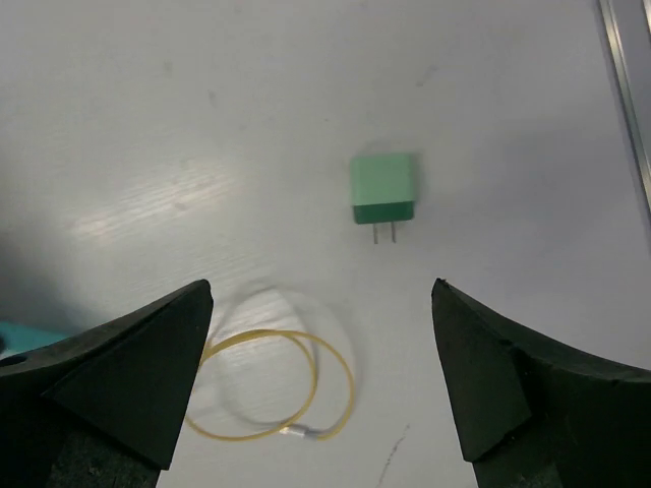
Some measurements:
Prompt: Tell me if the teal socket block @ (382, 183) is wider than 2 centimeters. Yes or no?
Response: Yes.

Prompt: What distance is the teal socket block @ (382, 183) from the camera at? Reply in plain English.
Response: The depth is 26.2 centimeters.

